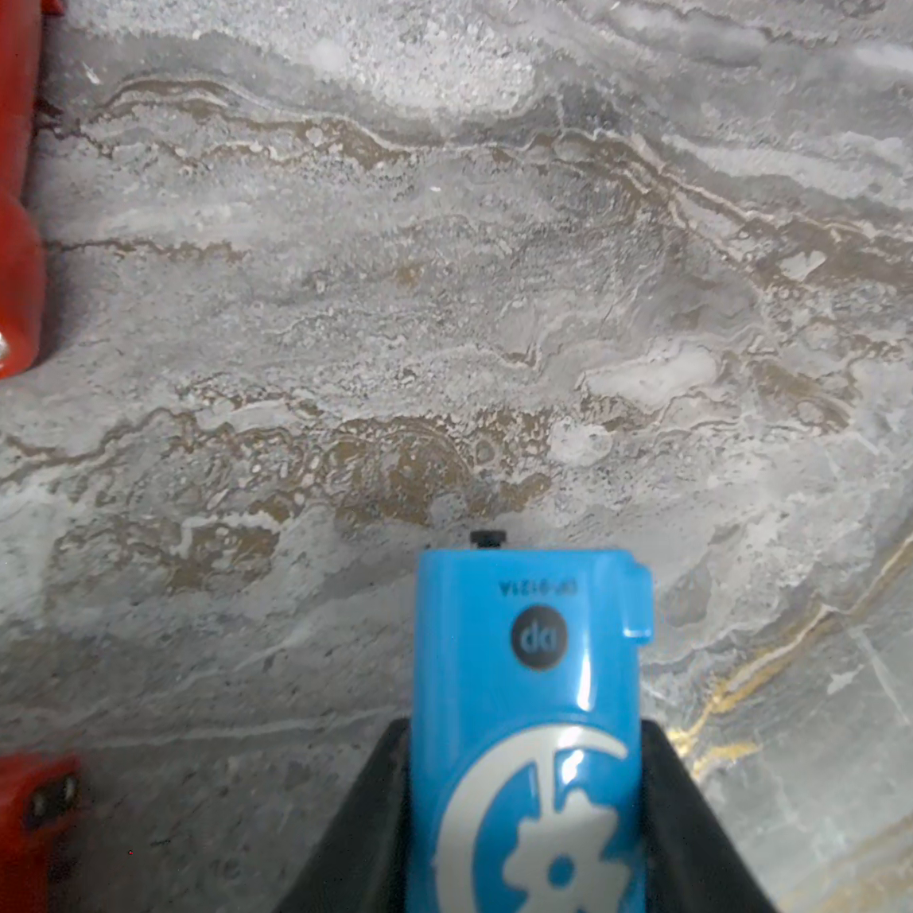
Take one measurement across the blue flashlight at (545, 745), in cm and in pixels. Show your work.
Physical size ≈ 3.1 cm
Opposite edges: (410, 743), (639, 747)
Apparent size = √((639 − 410)² + (747 − 743)²) = 229 px
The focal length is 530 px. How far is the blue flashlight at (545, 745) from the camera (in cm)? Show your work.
Depth = focal length × physical size ÷ apparent size = 530 × 3.1 ÷ 229 = 7.2 cm
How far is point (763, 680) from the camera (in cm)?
13.3
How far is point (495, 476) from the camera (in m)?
0.14
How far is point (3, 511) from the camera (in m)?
0.12
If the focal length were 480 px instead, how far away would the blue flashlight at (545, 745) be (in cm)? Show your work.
Depth = focal length × physical size ÷ apparent size = 480 × 3.1 ÷ 229 = 6.5 cm
